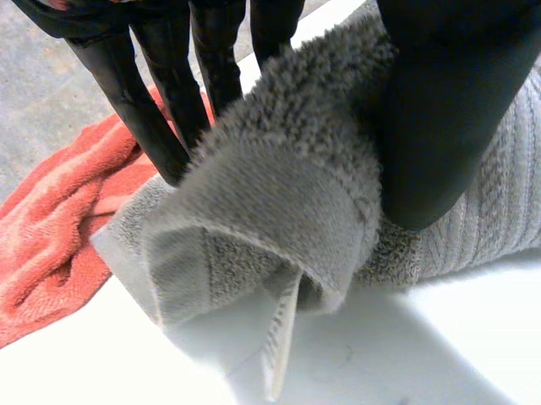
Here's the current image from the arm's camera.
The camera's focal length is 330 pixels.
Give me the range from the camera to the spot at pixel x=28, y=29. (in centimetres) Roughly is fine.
48 centimetres.

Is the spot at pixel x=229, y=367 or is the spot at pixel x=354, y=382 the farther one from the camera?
The spot at pixel x=229, y=367.

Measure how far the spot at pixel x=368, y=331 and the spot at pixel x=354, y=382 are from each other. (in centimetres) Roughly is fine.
2 centimetres.

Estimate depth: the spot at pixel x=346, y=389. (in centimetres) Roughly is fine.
11 centimetres.

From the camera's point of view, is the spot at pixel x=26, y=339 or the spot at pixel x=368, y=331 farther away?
The spot at pixel x=26, y=339.

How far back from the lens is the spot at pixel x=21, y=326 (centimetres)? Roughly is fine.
23 centimetres.

